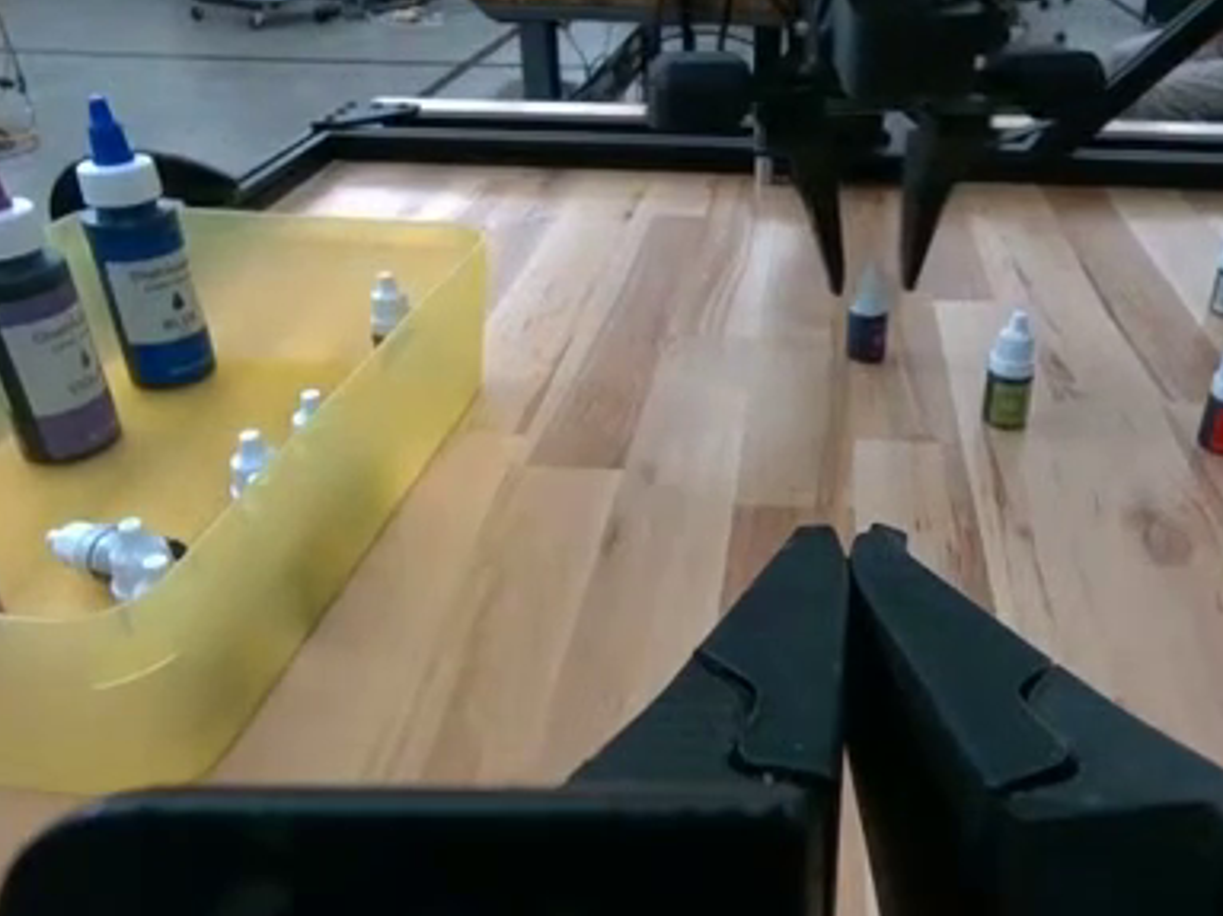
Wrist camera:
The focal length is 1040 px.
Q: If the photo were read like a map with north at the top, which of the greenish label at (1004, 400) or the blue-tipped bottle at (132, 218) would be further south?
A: the greenish label
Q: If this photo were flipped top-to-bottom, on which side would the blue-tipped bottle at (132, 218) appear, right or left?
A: left
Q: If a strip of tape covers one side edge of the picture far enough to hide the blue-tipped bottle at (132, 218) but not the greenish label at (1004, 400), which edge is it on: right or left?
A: left
